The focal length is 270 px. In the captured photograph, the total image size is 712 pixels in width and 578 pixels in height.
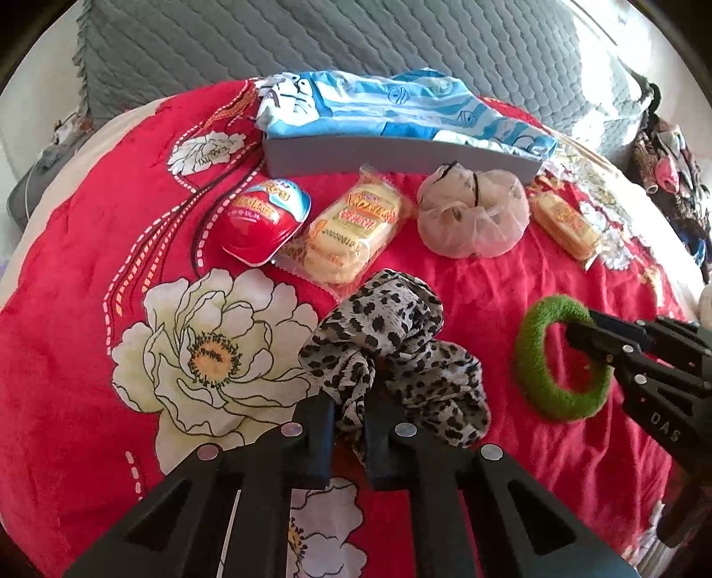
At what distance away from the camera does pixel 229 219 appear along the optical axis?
5.70 inches

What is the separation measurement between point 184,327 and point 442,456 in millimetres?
140

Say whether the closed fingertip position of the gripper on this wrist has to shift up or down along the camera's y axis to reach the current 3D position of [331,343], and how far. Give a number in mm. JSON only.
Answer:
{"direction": "up", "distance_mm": 20}

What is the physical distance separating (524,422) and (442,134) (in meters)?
0.237

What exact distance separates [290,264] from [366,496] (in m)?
0.127

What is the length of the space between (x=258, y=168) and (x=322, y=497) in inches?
9.71

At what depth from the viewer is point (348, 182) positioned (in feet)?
0.708

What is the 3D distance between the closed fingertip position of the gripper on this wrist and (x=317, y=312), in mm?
39

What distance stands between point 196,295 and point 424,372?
13.2cm

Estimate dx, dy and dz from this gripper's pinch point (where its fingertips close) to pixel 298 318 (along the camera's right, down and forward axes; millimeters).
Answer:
(-29, -27, 16)

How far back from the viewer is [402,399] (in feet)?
0.339

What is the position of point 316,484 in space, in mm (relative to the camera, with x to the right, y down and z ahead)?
(-10, 50, 64)

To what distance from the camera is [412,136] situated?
0.661ft

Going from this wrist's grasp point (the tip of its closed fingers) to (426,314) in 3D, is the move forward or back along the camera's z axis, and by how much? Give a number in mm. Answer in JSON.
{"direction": "back", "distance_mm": 20}

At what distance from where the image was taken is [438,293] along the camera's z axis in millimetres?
162

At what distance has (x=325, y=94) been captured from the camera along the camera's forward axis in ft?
1.015

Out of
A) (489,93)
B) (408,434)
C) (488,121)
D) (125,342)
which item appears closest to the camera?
(408,434)

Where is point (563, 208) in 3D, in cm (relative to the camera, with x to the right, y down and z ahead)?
(20.2, -9.2, 19.3)

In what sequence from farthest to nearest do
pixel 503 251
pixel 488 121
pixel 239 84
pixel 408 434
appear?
pixel 239 84 → pixel 488 121 → pixel 503 251 → pixel 408 434

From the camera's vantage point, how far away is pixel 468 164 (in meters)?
0.230

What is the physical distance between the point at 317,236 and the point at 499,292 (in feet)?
0.399

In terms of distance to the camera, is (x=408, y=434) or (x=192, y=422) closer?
(x=408, y=434)

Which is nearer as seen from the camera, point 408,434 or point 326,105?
point 408,434

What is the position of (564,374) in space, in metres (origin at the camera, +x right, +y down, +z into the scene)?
(0.139, 0.046, 0.136)

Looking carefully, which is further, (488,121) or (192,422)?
(488,121)

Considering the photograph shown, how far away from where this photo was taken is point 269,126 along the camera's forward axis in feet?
0.576

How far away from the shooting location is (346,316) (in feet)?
0.329
